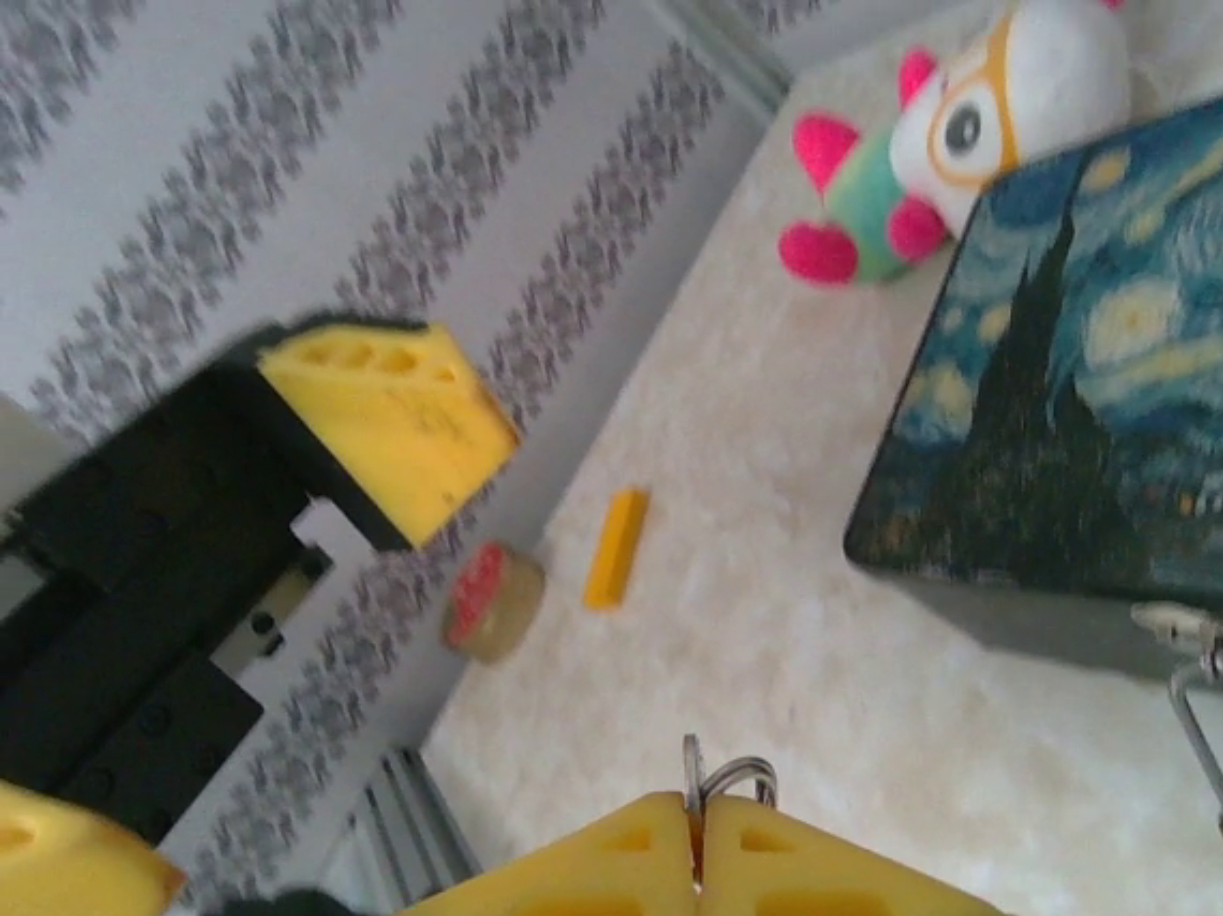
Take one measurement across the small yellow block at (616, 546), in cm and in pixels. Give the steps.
Actual size: about 9.0 cm
Edge pixels: (600, 608), (632, 490)
Size in pixels = sqrt((632 - 600)^2 + (608 - 490)^2) = 122 px
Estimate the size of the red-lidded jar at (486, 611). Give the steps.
Actual size: about 8.8 cm
Edge pixels: (464, 652), (519, 555)
Size in pixels = sqrt((519 - 464)^2 + (652 - 555)^2) = 112 px
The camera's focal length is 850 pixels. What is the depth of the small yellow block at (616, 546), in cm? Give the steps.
Depth = focal length * actual size / size in pixels = 850 * 9.0 / 122 = 62.7 cm
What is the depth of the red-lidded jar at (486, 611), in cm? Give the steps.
Depth = focal length * actual size / size in pixels = 850 * 8.8 / 112 = 66.8 cm
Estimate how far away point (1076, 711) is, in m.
0.30
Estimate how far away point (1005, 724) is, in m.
0.32
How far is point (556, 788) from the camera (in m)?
0.54
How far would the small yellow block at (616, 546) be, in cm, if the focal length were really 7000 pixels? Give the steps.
Depth = focal length * actual size / size in pixels = 7000 * 9.0 / 122 = 516.4 cm
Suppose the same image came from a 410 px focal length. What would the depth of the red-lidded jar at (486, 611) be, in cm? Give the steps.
Depth = focal length * actual size / size in pixels = 410 * 8.8 / 112 = 32.2 cm
